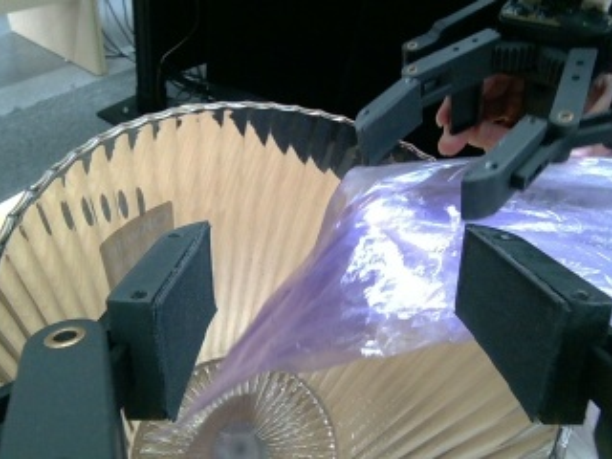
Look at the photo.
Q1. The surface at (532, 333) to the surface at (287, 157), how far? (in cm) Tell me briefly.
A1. I'd say 18.6 centimeters.

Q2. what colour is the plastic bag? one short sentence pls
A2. It's a translucent light purple.

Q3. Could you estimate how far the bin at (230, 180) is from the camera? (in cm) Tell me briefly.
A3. Looks like 24.0 centimeters.

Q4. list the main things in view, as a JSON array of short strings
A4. ["round see-through container", "thin plastic bag", "gripper jaws in the foreground", "second dark gripper", "person's hand"]

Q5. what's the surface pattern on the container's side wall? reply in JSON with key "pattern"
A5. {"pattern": "ribbed, with lines running from the rim down toward the base"}

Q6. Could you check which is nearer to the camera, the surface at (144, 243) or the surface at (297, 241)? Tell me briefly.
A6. The surface at (144, 243) is closer.

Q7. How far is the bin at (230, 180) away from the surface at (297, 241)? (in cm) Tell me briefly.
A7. That's roughly 5.8 centimeters.

